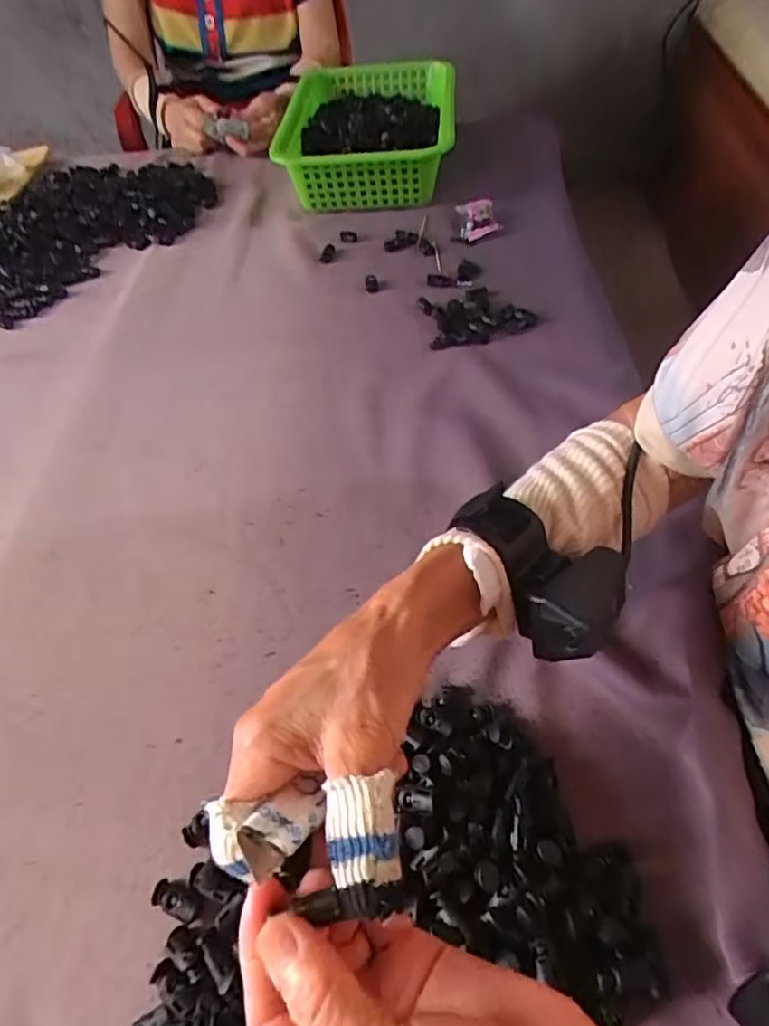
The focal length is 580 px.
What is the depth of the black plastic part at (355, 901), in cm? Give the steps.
Edges: (291, 909), (406, 897)
True size ≈ 3.8 cm
Apparent size = sqrt((406 - 291)^2 + (909 - 897)^2) = 116 px
Distance = focal length * true size / apparent size = 580 * 3.8 / 116 = 19.0 cm
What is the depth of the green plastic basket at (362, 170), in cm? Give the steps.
Edges: (273, 138), (455, 138)
True size ≈ 25.1 cm
Apparent size = 455 - 273 = 182 px
Distance = focal length * true size / apparent size = 580 * 25.1 / 182 = 80.0 cm
